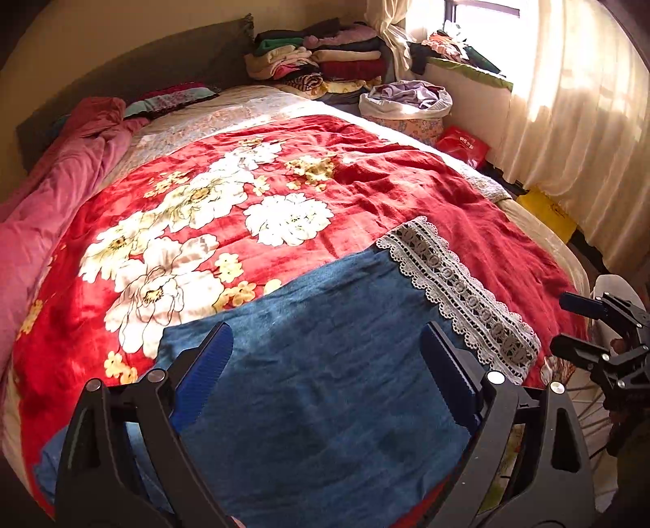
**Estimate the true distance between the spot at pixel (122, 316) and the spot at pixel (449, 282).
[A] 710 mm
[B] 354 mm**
B

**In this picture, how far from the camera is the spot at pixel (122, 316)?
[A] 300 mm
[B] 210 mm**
B

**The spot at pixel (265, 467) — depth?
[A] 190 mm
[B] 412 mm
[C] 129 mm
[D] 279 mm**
C

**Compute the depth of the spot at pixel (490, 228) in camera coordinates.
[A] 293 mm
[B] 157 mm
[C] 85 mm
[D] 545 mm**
A

